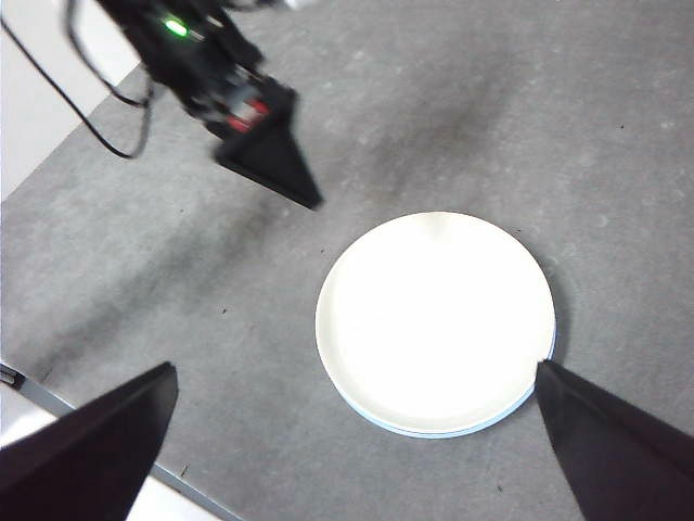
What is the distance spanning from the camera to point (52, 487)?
8.0cm

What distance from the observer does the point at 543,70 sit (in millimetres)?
589

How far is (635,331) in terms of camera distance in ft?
1.297

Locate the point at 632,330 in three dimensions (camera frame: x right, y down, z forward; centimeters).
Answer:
(22.3, 5.8, 39.7)

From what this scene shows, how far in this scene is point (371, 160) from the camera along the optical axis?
58.3cm

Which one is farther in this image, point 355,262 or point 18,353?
point 18,353

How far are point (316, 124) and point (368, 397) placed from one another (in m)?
0.380

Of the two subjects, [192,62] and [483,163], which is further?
[483,163]

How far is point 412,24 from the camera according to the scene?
71.4 centimetres

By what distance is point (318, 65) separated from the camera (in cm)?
72.0

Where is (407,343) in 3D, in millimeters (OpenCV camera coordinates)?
(46, 76, 437)

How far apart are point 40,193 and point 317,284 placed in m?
0.491

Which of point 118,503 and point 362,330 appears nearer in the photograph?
point 118,503

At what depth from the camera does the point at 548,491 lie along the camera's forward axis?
1.151 ft

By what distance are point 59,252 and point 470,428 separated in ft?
1.837

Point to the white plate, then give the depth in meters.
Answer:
[436, 320], 0.442 meters

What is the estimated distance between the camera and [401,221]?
0.487 meters

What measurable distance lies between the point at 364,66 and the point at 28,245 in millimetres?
520

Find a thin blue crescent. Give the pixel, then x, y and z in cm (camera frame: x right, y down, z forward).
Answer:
(434, 435), at (6.0, 13.6, 37.6)
